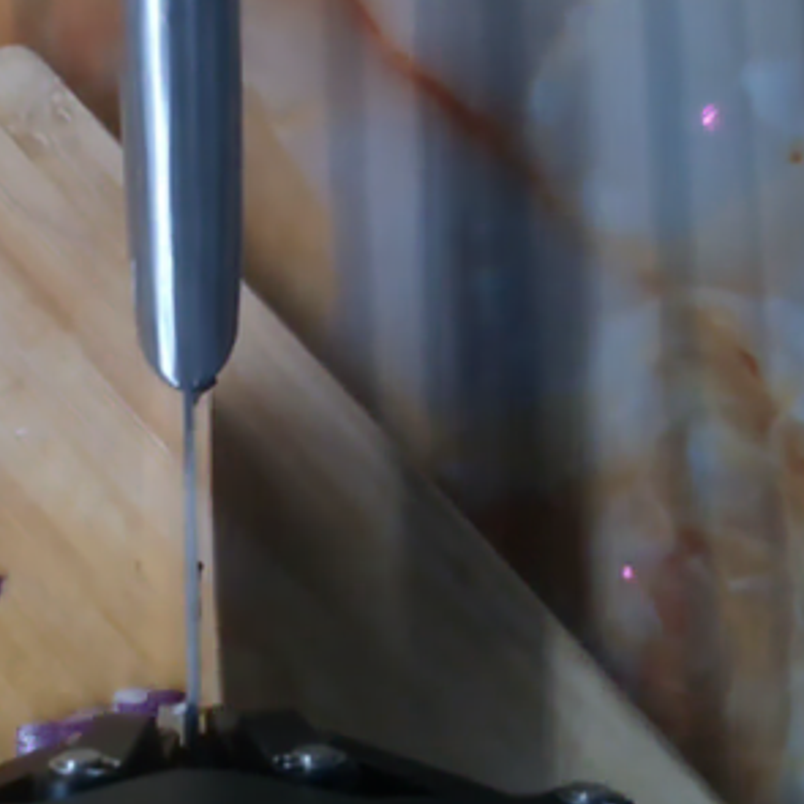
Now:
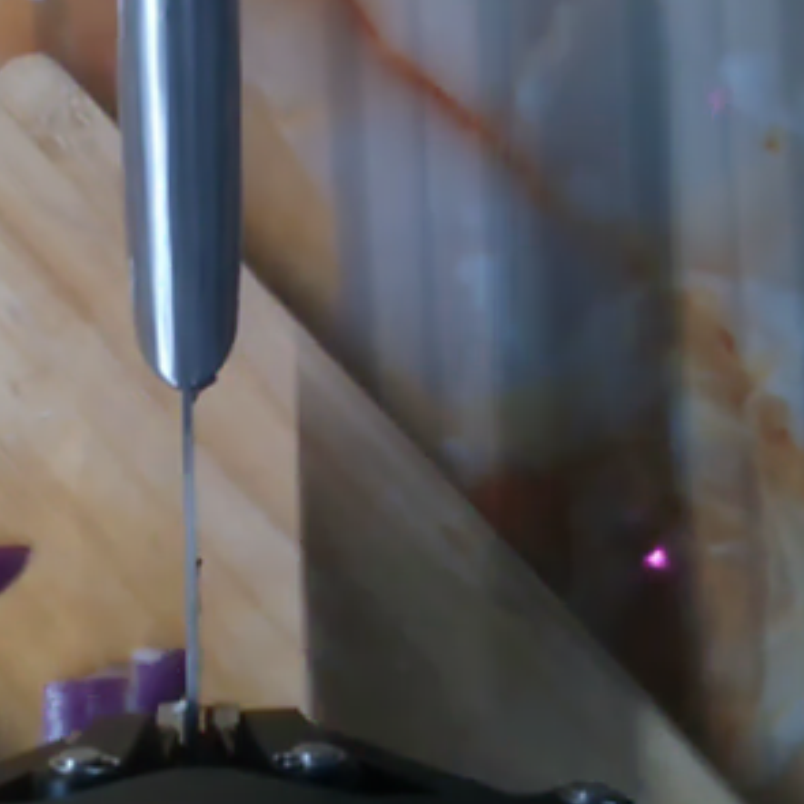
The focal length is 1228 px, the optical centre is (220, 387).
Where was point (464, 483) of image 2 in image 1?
[470, 509]
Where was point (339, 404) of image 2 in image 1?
[337, 423]
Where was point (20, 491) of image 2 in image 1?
out of view
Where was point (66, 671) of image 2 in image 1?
[42, 713]
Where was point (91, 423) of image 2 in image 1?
[70, 442]
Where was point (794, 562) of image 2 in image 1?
out of view
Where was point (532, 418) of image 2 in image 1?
[542, 441]
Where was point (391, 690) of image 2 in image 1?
[391, 735]
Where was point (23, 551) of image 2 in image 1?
out of view
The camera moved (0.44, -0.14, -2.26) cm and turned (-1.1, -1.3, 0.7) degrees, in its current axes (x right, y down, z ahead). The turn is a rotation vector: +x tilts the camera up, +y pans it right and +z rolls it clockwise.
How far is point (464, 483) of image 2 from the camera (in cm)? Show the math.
Match in image 1: (470, 509)
Lens distortion: small
Corrected for the turn = (470, 509) rotated by (1.1, 1.3, -0.7) degrees = (500, 483)
Parallax in x = 500 - 464 = 36 px
Pixels from centre = 500 - 220 = 280 px
Depth = (focal length · move right - pixels from centre · move ahead) / parallax = (1228 · 0.44 - 280 · (-2.26)) / 36 = (540.32 - (-632.8)) / 36 = 1173.12 / 36 = 32.6 cm
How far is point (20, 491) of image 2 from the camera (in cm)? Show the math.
Match in image 1: out of view, so can't triangulate
Depth by eye ≈ 31.7 cm
